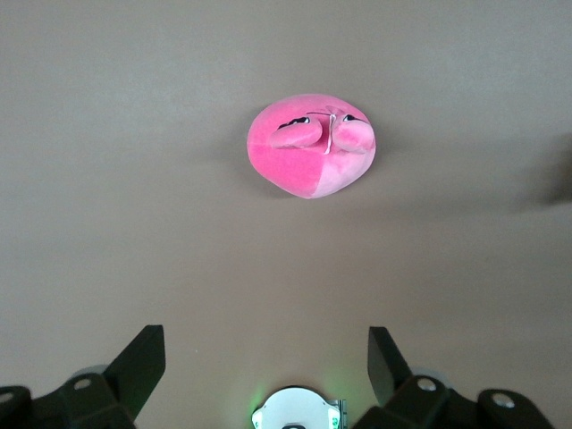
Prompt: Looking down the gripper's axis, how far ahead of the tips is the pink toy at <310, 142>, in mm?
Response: About 259 millimeters along the axis.

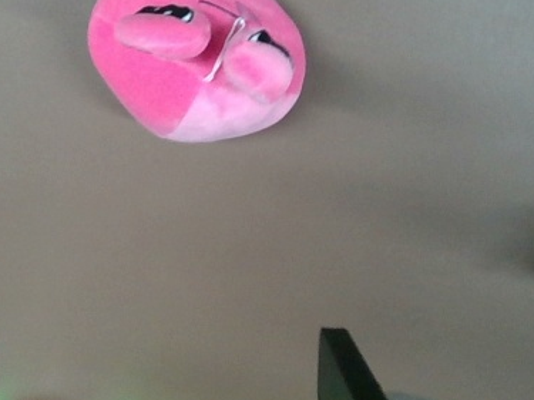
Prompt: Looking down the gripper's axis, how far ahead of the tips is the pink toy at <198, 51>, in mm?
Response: About 213 millimeters along the axis.

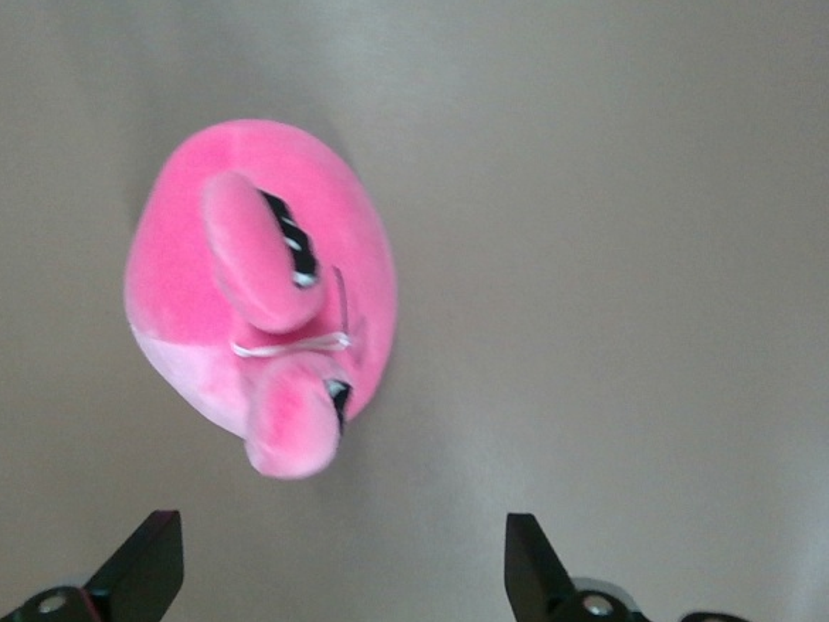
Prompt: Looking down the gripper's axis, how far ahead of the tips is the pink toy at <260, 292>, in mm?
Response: About 43 millimeters along the axis.

